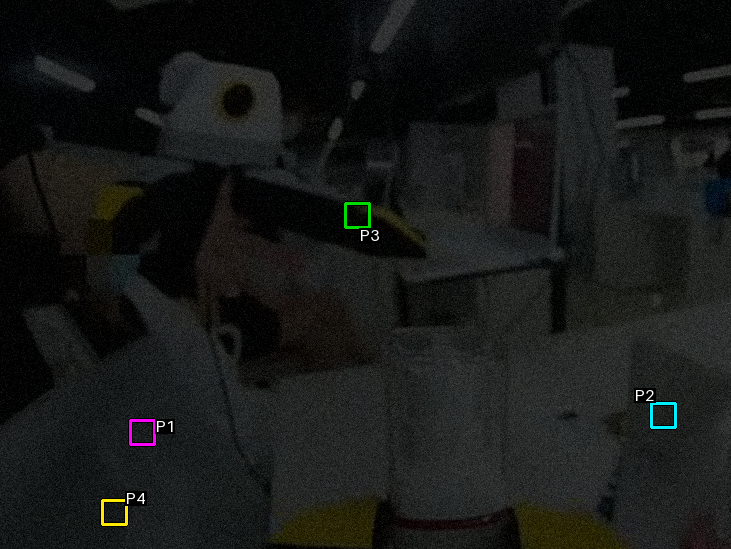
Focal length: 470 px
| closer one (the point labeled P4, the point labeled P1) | point labeled P4 |
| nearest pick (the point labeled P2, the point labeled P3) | point labeled P2 |
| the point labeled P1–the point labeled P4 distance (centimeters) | 7 |
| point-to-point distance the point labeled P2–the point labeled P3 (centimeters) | 20 |
